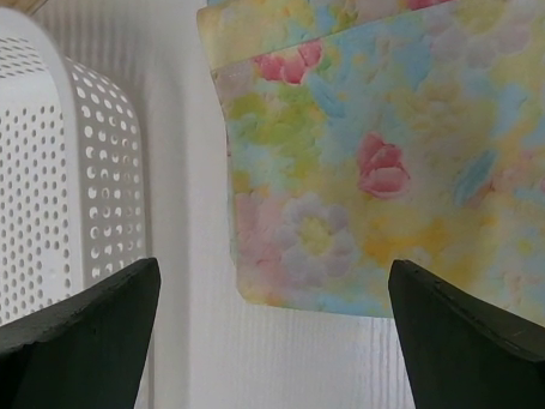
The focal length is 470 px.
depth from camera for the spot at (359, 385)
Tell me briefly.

Close to 10.8 inches.

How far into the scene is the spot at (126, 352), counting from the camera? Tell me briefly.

Approximately 4.7 inches.

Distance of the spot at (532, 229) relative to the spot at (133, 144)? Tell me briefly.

Roughly 9.5 inches in a straight line.

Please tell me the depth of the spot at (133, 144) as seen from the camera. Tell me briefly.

12.6 inches or so.

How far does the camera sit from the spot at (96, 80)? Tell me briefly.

Roughly 11.7 inches.

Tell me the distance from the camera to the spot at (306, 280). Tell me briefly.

The depth is 10.5 inches.

